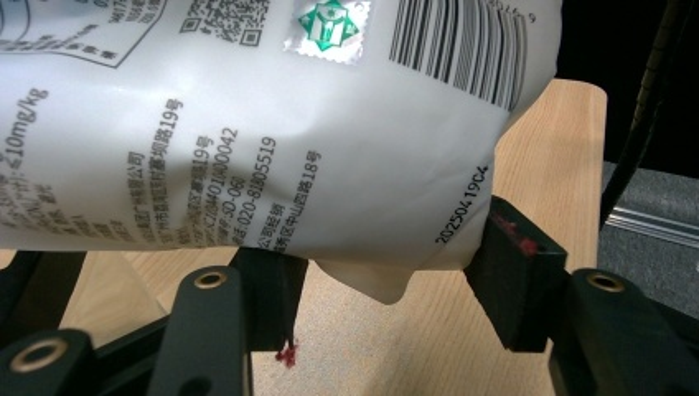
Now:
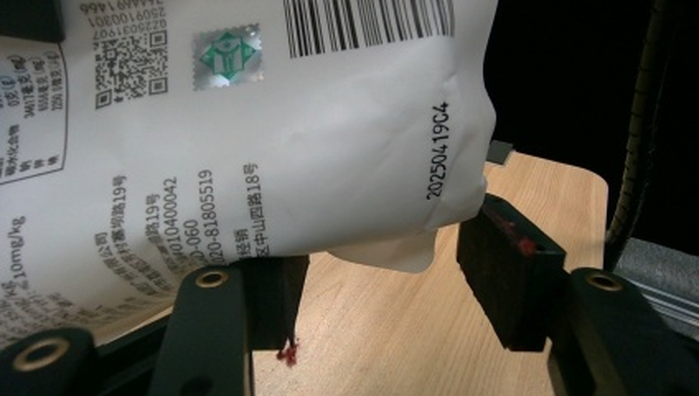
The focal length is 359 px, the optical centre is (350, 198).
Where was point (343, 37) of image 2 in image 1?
moved
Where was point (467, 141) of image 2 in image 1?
moved
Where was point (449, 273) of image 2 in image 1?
hidden
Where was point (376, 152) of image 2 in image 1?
moved
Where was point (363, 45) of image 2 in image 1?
moved
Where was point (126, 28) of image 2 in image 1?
out of view
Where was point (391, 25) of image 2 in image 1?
moved
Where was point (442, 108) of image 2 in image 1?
moved
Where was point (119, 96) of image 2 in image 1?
moved
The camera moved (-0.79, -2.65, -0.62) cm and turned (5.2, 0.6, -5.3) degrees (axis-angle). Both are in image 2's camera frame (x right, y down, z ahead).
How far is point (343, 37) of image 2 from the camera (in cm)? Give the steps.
Match in image 1: it moved, so can't triangulate
Estimated depth ~ 6.1 cm
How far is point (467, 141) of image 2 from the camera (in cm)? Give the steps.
Match in image 1: it moved, so can't triangulate
Estimated depth ~ 6.4 cm
